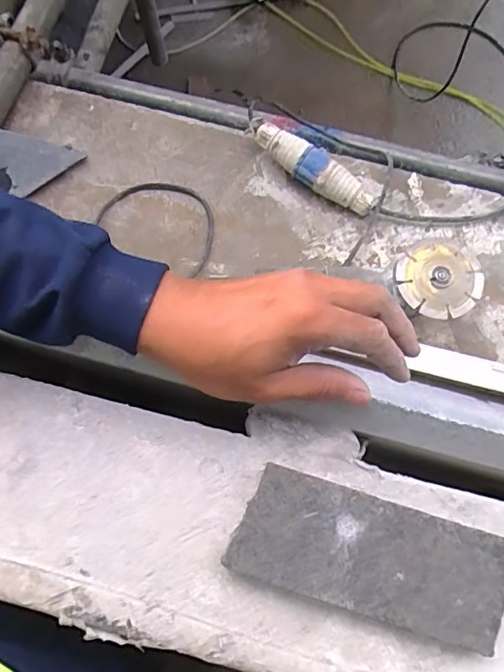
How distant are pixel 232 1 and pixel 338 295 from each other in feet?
6.715

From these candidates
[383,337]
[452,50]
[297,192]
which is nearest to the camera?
[383,337]

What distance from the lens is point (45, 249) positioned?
0.859 feet

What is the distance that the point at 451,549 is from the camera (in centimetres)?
27.8

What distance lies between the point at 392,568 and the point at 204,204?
61.6 cm

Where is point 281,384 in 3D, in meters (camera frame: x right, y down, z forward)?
(0.016, 0.026, 0.269)

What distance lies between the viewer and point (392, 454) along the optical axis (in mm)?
359

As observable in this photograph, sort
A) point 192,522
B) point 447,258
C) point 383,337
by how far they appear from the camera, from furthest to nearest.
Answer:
point 447,258 > point 192,522 > point 383,337

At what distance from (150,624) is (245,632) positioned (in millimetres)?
54

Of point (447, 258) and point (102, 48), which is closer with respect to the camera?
point (447, 258)

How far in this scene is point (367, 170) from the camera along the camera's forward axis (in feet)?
2.605

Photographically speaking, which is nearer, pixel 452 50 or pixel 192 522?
pixel 192 522

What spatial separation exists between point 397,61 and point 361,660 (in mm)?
2132

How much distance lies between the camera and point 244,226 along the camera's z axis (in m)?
0.758

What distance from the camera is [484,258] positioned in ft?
2.486

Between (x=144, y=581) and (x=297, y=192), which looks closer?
(x=144, y=581)

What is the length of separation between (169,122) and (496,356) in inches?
24.01

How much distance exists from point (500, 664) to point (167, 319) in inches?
10.52

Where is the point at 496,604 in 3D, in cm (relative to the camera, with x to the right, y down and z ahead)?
(13.2, 14.5, 27.2)

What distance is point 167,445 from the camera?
0.308 m

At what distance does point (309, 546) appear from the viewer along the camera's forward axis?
0.278m

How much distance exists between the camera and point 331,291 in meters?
0.270

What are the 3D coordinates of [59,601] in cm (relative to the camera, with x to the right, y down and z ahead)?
(-11.0, 15.1, 28.7)
